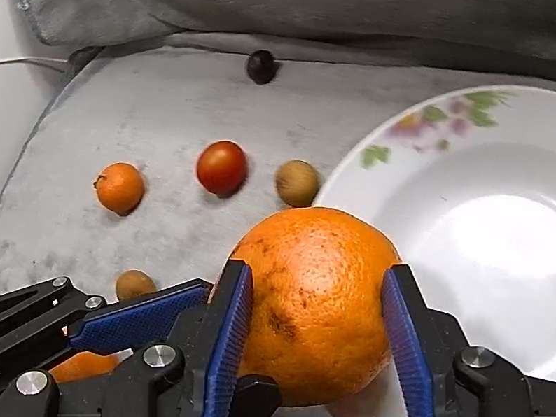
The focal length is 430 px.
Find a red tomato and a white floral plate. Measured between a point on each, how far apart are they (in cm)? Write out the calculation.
Red tomato: at (222, 167), depth ≈ 25.9 cm
White floral plate: at (533, 217), depth ≈ 18.4 cm
Difference in the image plane ≈ 16.1 cm
Depth difference = 25.9 - 18.4 = 7.5 cm
Straight-line distance = √(difference in the image plane² + depth difference²) = √(16.1² + 7.5²) = 17.8 cm
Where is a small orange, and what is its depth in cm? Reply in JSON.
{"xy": [120, 186], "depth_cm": 29.1}
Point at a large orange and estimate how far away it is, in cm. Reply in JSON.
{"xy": [315, 262], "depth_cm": 12.7}
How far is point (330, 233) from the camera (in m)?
0.135
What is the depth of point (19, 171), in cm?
41.3
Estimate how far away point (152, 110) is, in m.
0.354
